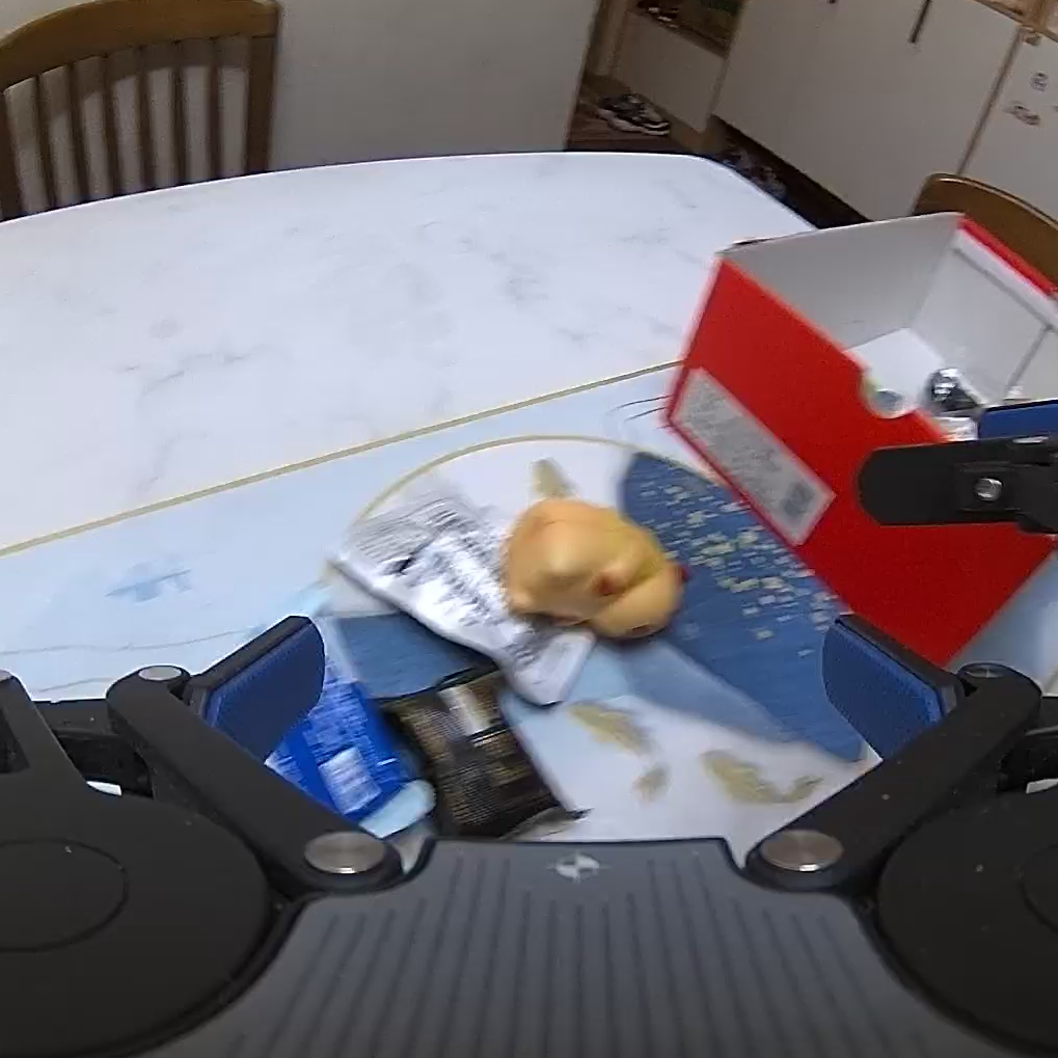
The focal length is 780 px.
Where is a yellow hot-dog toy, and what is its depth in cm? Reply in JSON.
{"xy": [588, 566], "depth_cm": 28.0}
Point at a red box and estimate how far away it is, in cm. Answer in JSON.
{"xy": [801, 452], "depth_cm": 35.6}
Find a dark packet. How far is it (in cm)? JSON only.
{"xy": [473, 758], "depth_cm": 23.8}
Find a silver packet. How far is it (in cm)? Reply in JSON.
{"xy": [450, 571], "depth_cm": 31.0}
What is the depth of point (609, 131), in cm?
274.2
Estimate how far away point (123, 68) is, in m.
0.86
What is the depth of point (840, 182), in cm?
227.3
